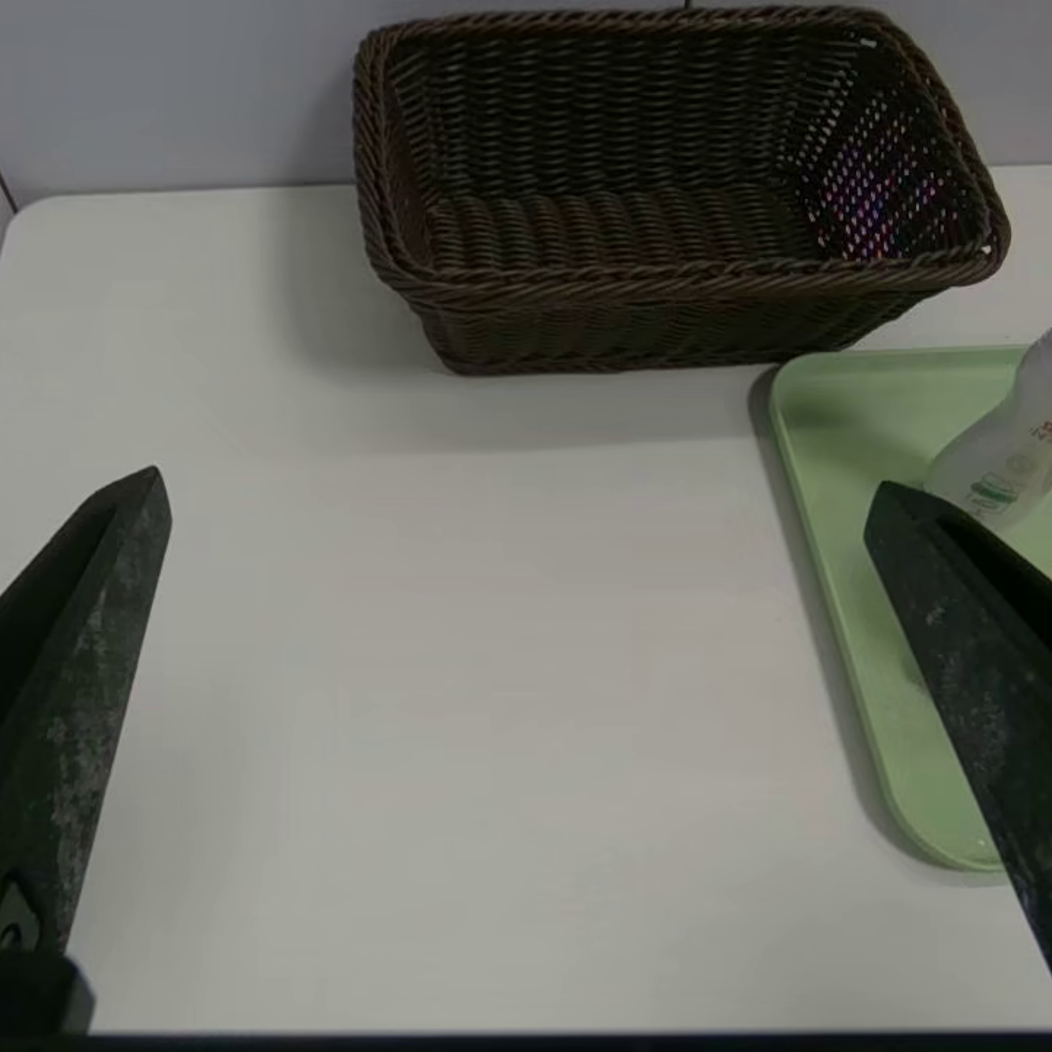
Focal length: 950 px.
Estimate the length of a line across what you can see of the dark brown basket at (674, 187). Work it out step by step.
Actual span ≈ 30.0 cm
Edges: (358, 201), (986, 173)
Span in the image = √((986 - 358)² + (201 - 173)²) = 629 px
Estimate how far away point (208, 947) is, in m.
0.363
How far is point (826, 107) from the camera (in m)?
0.534
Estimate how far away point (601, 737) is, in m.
0.406
